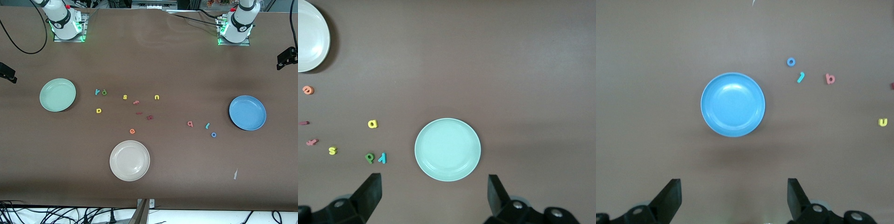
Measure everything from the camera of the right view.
How far from the tips of my gripper is the blue plate located at (733,104)? -> Around 16.6 in.
